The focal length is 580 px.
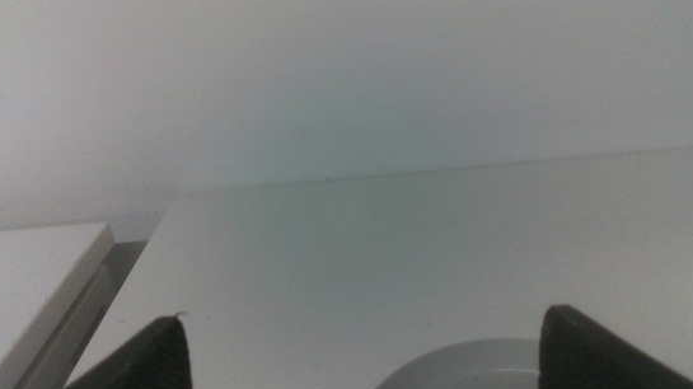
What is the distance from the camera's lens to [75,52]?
0.591 m

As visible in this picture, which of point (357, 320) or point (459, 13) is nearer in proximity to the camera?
point (357, 320)

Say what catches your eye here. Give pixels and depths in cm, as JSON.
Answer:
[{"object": "low white ledge", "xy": [9, 296], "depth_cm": 50.3}]

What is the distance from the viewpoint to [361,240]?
530mm

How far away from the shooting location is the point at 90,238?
0.587 metres

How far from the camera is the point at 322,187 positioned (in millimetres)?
644

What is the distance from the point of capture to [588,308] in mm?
411

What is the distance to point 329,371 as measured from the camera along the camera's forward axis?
38.0cm

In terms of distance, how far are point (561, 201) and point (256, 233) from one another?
299 millimetres

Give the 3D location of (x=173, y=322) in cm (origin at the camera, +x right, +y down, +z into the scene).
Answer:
(-3.4, 2.5, 11.3)

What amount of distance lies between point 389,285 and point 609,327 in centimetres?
16.1

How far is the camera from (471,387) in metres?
0.353

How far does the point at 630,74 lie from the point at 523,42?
0.121m

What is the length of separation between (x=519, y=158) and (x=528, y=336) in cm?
30.0

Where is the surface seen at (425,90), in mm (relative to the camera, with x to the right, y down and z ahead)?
(83, -110, 612)

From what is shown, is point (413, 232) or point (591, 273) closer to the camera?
point (591, 273)

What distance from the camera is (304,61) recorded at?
59.6 cm

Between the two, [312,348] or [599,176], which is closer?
[312,348]
